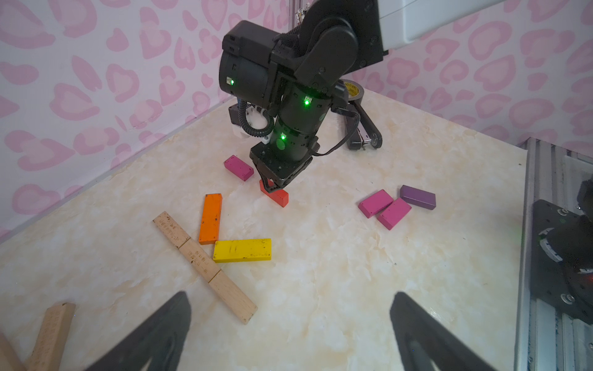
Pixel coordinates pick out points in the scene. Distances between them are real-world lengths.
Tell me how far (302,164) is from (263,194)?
13.8 cm

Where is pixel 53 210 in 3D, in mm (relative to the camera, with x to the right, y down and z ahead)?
(-452, 47, 395)

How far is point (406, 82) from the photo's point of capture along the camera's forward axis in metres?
0.612

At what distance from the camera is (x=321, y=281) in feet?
1.048

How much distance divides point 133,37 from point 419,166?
63.1 centimetres

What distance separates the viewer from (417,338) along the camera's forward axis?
0.249ft

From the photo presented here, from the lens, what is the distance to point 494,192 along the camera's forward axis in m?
0.420

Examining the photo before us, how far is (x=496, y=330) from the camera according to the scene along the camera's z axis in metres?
0.287

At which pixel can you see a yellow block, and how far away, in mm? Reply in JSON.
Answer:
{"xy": [242, 249], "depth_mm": 330}

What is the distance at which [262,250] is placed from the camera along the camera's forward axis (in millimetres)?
330

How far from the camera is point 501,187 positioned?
0.428m

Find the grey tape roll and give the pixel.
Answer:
[352,91]

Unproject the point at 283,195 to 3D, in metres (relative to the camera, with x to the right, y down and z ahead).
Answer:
(-0.013, 0.019, 0.381)

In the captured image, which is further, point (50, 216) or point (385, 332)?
point (50, 216)

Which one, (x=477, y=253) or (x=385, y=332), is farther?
(x=477, y=253)

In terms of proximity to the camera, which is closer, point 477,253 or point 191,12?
point 477,253

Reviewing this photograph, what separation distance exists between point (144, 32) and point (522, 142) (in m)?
0.910

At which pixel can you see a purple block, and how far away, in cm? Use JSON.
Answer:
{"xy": [418, 197], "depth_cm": 39.2}

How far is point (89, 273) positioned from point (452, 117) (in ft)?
2.884

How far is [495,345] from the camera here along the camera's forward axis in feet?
0.909

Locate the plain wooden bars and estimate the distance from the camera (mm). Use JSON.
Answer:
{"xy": [193, 253], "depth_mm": 327}

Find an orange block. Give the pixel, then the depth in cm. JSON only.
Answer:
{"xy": [211, 218], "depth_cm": 36.2}
